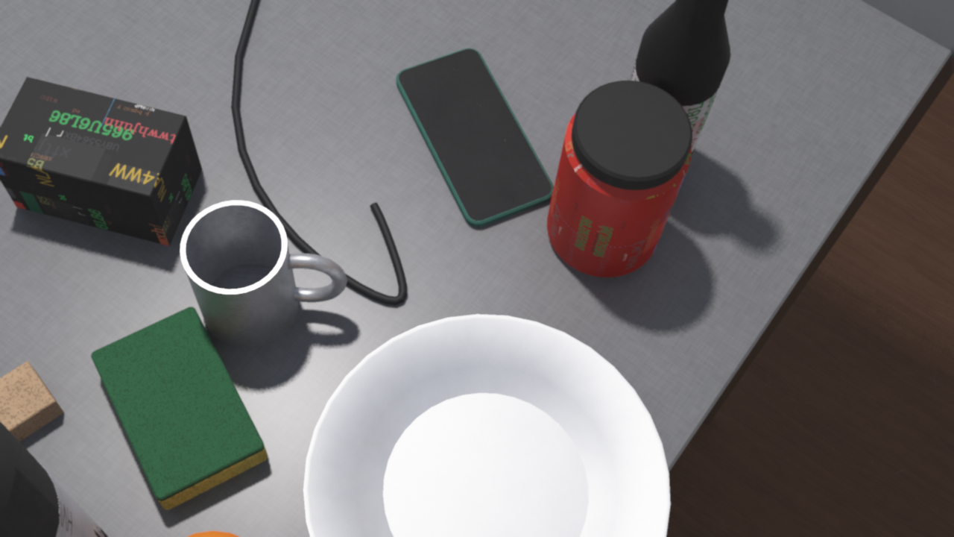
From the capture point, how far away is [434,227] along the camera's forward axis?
86.9 cm

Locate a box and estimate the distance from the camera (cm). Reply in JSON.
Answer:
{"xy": [98, 160], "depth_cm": 79.6}

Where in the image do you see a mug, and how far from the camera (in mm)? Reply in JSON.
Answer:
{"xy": [243, 260], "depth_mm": 839}

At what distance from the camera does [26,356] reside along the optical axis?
0.808 metres

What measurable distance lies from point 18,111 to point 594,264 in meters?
0.414

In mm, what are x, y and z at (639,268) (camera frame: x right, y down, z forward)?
(119, 0, 863)

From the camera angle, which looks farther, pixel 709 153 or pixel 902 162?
pixel 902 162

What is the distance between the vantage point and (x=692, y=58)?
75.5 centimetres

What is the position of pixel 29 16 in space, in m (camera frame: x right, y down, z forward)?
(-0.356, -0.201, 0.935)

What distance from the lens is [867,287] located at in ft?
6.269

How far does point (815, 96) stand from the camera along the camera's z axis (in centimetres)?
94.0

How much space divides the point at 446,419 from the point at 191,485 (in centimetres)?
17.3

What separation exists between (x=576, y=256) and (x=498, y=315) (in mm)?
73

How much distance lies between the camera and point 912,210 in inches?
77.98

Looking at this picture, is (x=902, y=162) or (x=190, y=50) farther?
(x=902, y=162)

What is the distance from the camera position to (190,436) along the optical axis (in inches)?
29.91

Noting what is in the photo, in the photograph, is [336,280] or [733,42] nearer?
[336,280]

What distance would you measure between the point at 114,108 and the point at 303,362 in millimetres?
220

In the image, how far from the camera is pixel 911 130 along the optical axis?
106.3cm
